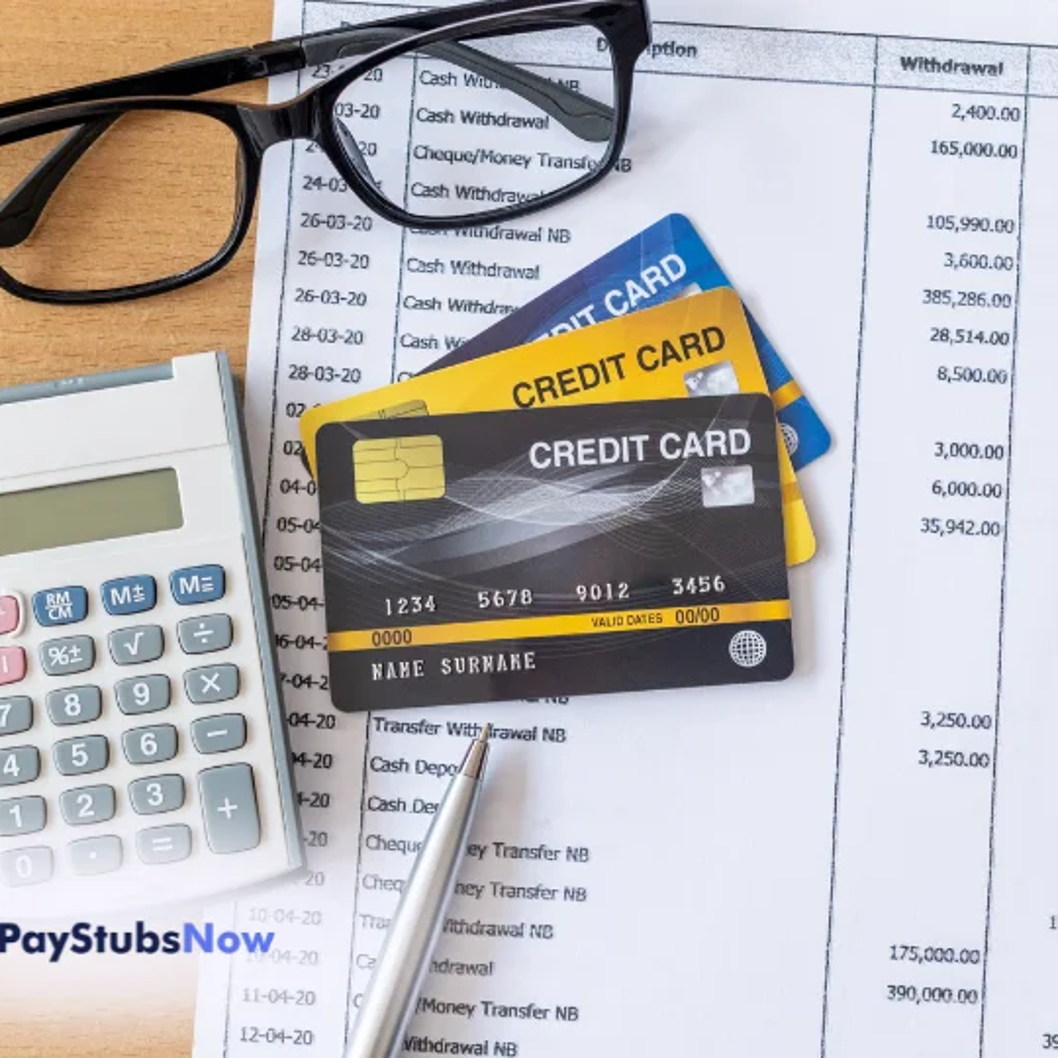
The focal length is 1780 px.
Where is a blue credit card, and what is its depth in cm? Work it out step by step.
Location: (643, 288)
Edge pixels: (553, 288), (831, 433)
Size in pixels = √((831 - 553)² + (433 - 288)²) = 314 px
True size ≈ 5.9 cm
Distance from the camera = focal length × true size / size in pixels = 1780 × 5.9 / 314 = 33.4 cm
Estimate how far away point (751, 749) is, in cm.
33.1
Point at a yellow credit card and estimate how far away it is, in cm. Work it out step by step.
Location: (577, 379)
Edge pixels: (298, 422), (761, 371)
Size in pixels = √((761 - 298)² + (422 - 371)²) = 466 px
True size ≈ 8.6 cm
Distance from the camera = focal length × true size / size in pixels = 1780 × 8.6 / 466 = 32.8 cm
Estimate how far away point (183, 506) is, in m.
0.319
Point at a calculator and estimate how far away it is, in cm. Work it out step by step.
Location: (104, 639)
Edge pixels: (65, 381), (140, 906)
Size in pixels = √((140 - 65)² + (906 - 381)²) = 530 px
True size ≈ 9.4 cm
Distance from the camera = focal length × true size / size in pixels = 1780 × 9.4 / 530 = 31.6 cm
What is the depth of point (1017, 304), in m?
0.337
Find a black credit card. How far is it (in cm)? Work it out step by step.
Location: (553, 551)
Edge pixels: (326, 571), (784, 535)
Size in pixels = √((784 - 326)² + (571 - 535)²) = 459 px
True size ≈ 8.4 cm
Distance from the camera = focal length × true size / size in pixels = 1780 × 8.4 / 459 = 32.6 cm
